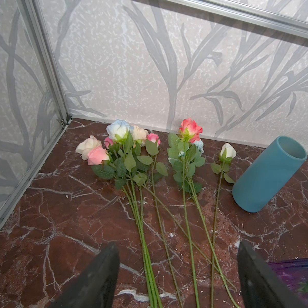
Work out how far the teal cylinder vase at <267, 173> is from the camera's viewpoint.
0.413 meters

